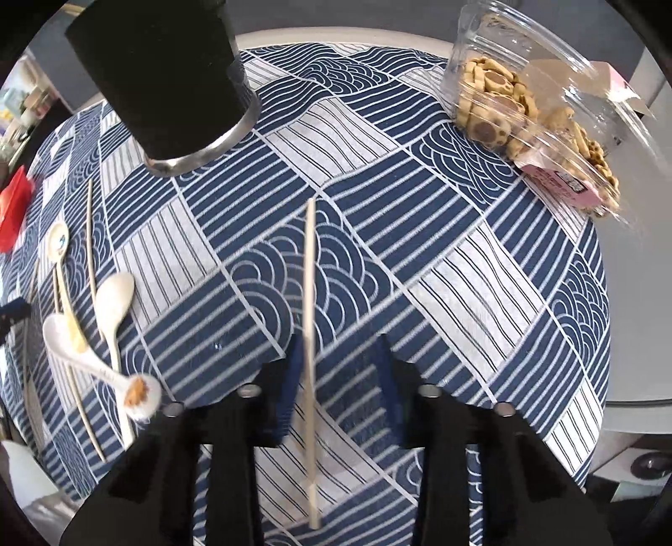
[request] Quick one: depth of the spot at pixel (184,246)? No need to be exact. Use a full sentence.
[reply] From where the picture was taken, the spot at pixel (184,246) is about 145 mm away.
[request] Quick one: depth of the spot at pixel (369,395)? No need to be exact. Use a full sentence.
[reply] From where the picture was taken, the spot at pixel (369,395) is about 120 mm away.
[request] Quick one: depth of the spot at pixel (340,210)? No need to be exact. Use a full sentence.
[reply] From where the picture was taken, the spot at pixel (340,210) is about 148 mm away.
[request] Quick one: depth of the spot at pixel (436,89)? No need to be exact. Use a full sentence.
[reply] From where the picture was taken, the spot at pixel (436,89) is about 182 mm away.
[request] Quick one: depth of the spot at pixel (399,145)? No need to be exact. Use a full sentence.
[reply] From where the picture was taken, the spot at pixel (399,145) is about 163 mm away.
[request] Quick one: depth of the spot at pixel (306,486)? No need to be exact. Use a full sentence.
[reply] From where the picture was taken, the spot at pixel (306,486) is about 106 mm away.
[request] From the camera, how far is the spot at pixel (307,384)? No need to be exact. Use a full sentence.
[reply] As far as I can tell, the spot at pixel (307,384) is 123 mm from the camera.
